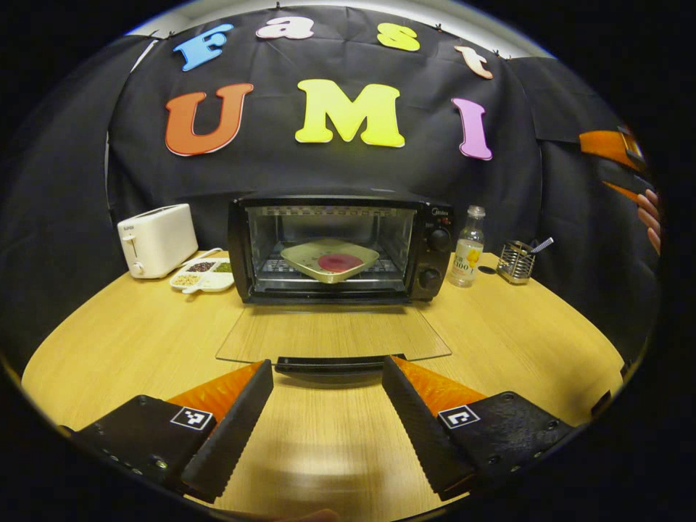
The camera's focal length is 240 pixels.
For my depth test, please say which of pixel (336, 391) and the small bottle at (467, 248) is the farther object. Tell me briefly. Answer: The small bottle at (467, 248), it's more distant.
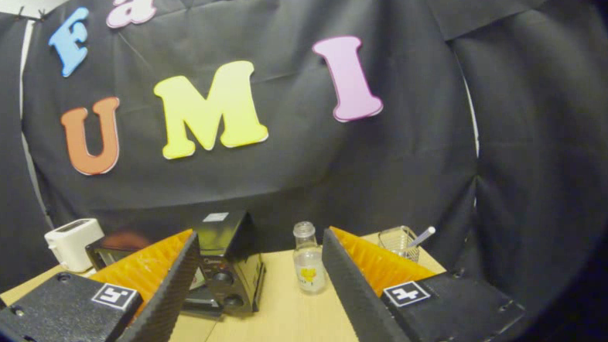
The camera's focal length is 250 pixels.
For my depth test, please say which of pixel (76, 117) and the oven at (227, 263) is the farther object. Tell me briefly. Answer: Pixel (76, 117), it's more distant.
